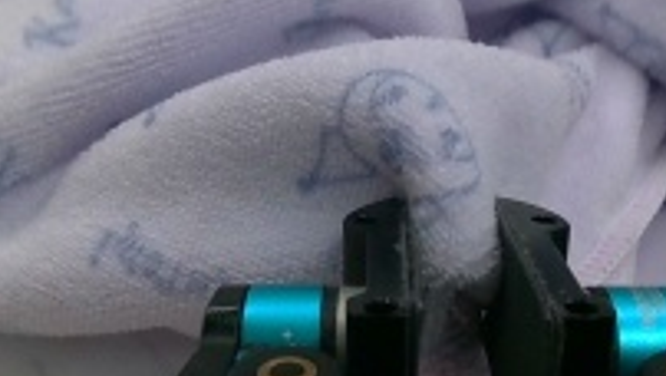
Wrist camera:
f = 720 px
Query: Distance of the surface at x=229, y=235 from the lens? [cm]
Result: The surface at x=229, y=235 sits about 10.8cm away.
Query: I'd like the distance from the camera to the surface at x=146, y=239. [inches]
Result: Maybe 4.3in.
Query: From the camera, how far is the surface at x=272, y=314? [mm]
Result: Close to 82mm.
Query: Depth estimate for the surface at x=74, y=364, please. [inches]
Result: 6.0in from the camera.
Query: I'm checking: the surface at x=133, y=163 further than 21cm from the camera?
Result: no
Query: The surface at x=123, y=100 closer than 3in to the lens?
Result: no
